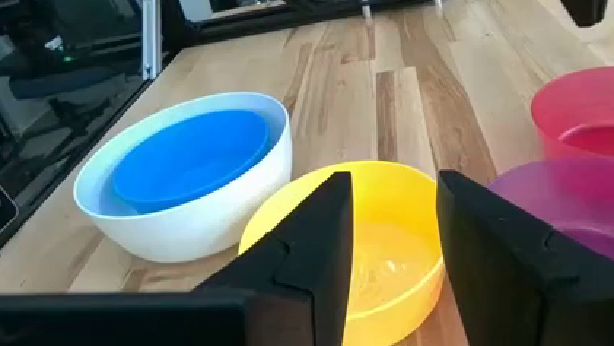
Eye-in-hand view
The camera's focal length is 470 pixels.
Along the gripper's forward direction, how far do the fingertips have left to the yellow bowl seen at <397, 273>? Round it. 5 in
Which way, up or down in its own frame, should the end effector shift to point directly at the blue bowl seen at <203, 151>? down
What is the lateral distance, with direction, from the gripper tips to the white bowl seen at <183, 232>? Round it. 5 in to the left
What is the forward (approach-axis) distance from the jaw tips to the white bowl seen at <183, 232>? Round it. 6 in
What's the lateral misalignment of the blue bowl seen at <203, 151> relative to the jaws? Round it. 6 in to the left
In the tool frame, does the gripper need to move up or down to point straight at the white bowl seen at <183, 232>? down
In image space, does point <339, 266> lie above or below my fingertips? below
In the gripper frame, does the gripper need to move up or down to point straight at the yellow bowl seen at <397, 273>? down
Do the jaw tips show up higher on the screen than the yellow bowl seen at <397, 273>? yes
